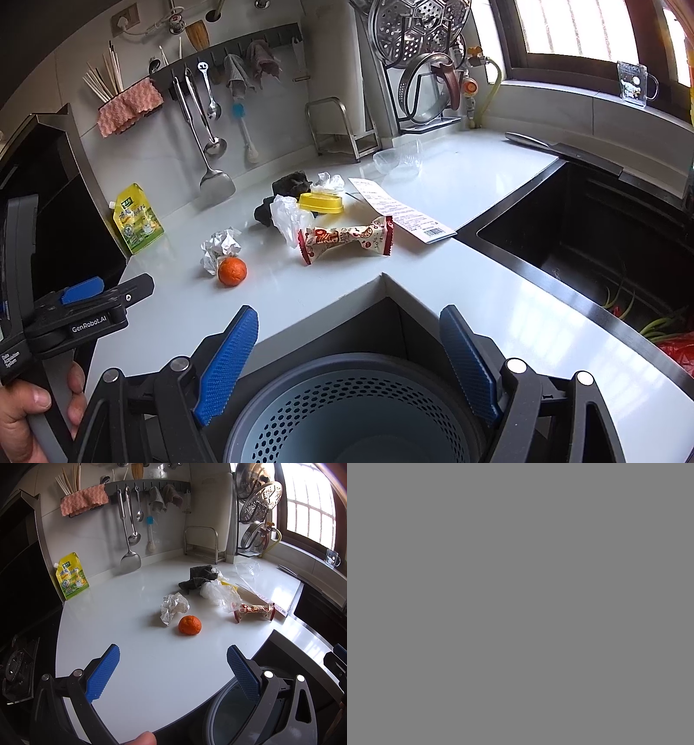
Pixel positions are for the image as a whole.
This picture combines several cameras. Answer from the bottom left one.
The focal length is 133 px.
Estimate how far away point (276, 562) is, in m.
0.593
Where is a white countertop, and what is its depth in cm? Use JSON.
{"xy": [134, 657], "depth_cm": 22.9}
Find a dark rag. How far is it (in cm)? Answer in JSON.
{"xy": [198, 579], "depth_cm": 34.3}
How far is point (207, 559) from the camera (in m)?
0.599
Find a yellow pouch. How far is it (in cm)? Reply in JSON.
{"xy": [71, 576], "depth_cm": 42.6}
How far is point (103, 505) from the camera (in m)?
0.355
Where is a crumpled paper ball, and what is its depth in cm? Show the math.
Pixel: (173, 607)
Opposite edges: (160, 615), (184, 597)
Apparent size = sqrt((184 - 160)**2 + (615 - 597)**2) = 30 px
Actual size ~ 6.4 cm
Depth = focal length * actual size / apparent size = 133 * 6.4 / 30 = 28.4 cm
